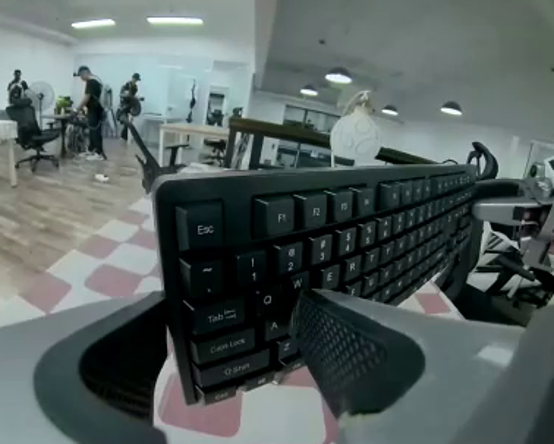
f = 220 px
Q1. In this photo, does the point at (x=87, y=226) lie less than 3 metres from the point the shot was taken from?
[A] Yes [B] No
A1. [A]

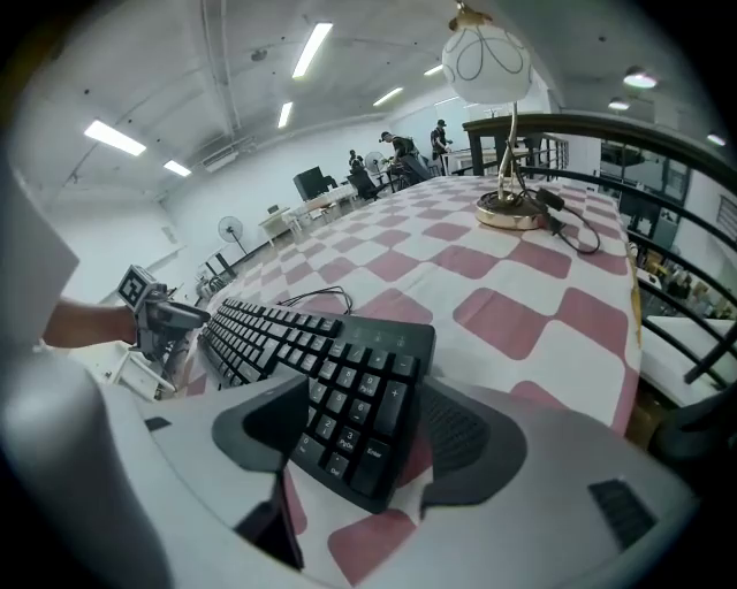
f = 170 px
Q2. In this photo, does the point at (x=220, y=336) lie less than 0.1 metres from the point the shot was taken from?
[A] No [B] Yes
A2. [A]

